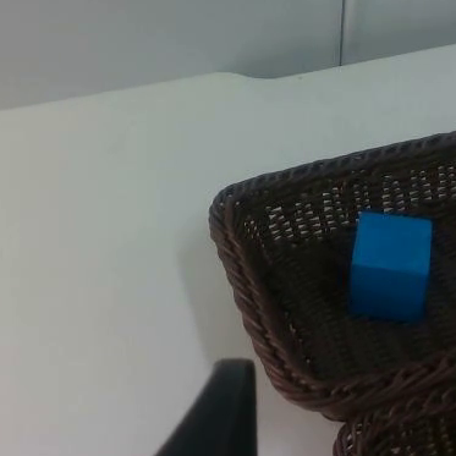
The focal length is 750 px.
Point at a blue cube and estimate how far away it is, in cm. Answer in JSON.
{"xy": [391, 253], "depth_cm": 48.0}
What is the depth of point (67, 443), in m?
0.461
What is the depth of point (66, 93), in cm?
71.6
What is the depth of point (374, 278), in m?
0.479
